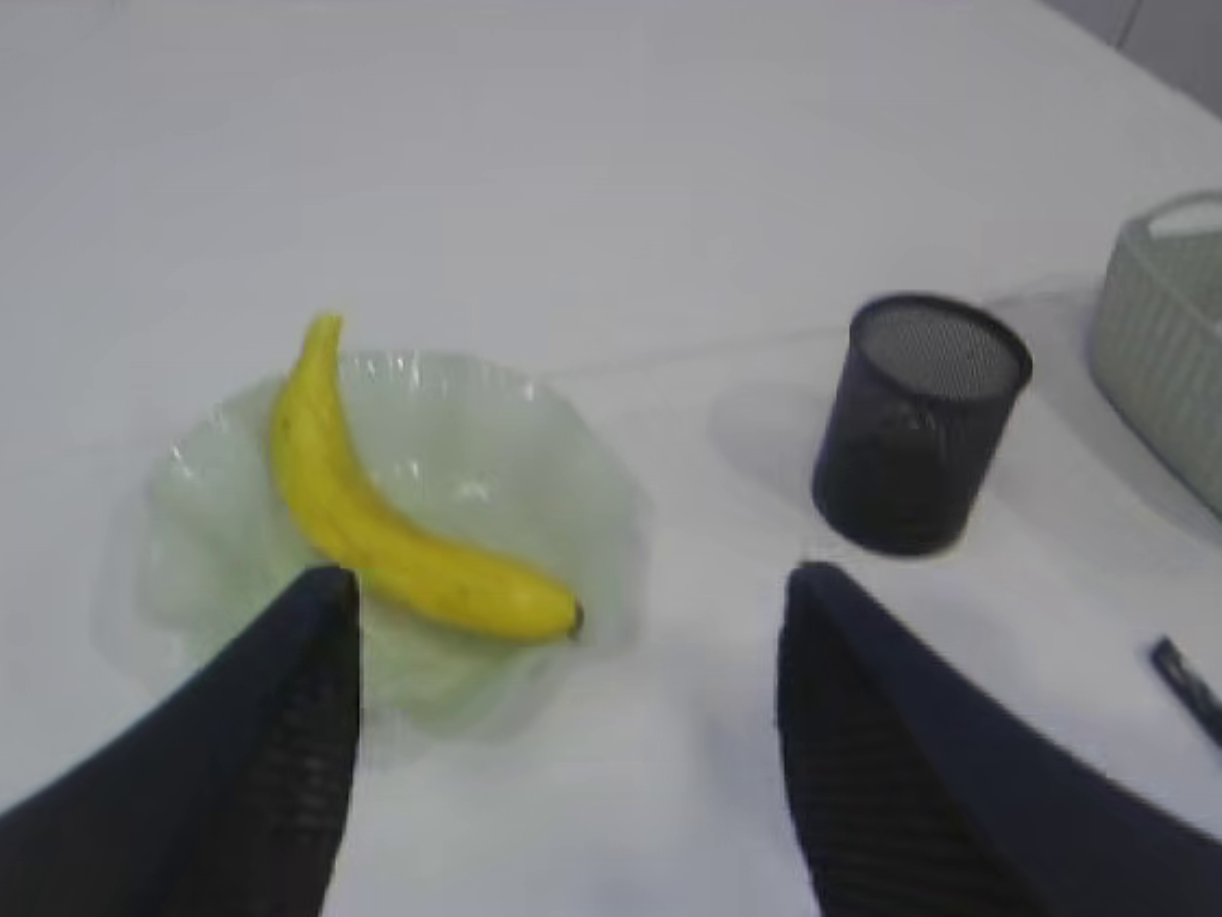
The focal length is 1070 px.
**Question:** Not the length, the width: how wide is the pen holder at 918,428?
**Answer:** The true width of the pen holder at 918,428 is 0.077 meters.

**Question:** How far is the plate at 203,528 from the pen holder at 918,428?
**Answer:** Measured in 3D, the distance from the plate at 203,528 to the pen holder at 918,428 is 0.328 meters.

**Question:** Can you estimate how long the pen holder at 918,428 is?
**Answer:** At its longest, the pen holder at 918,428 measures roughly 0.130 meters.

